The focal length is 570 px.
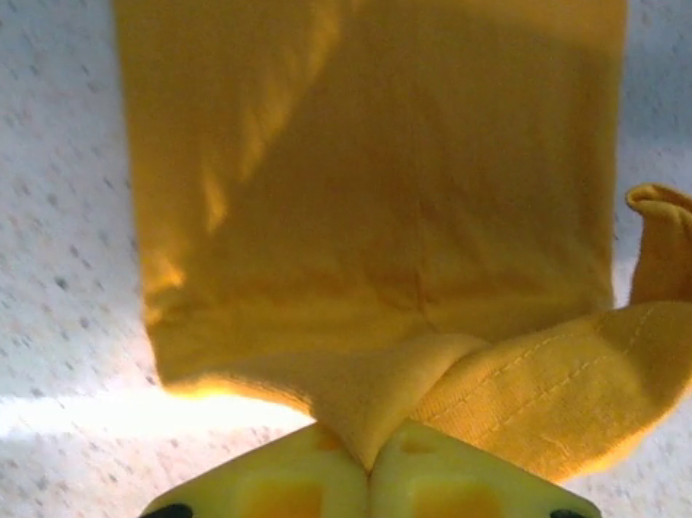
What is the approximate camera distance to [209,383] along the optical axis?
0.705ft

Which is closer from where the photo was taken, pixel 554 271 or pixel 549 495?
pixel 549 495

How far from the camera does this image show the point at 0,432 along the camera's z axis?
0.20m

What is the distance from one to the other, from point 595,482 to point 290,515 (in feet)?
0.96

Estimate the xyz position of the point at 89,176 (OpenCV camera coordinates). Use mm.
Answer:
(-87, -28, 192)

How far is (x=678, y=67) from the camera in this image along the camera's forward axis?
10.75 inches

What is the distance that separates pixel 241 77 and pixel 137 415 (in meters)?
0.13

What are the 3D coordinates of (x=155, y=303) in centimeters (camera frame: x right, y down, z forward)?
(-6.9, 1.6, 20.8)

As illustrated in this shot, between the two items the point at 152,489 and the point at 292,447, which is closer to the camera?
the point at 292,447

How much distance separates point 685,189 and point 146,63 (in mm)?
268

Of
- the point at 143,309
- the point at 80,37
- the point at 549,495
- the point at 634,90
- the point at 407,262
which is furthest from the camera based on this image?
the point at 634,90

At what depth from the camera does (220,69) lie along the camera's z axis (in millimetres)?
197

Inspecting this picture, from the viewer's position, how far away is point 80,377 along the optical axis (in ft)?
0.67

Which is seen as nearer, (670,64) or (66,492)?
(66,492)

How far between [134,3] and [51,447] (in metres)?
0.16

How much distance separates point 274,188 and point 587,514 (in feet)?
0.56

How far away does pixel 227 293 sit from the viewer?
21.6cm

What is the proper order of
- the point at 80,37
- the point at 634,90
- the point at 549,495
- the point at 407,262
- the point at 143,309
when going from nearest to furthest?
the point at 549,495
the point at 80,37
the point at 143,309
the point at 407,262
the point at 634,90

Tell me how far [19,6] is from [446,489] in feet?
0.62

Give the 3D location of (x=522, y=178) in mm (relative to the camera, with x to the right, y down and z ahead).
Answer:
(79, -36, 251)

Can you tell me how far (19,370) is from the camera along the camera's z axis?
7.77 inches

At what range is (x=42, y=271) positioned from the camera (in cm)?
19.4

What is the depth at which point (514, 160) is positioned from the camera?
248 mm
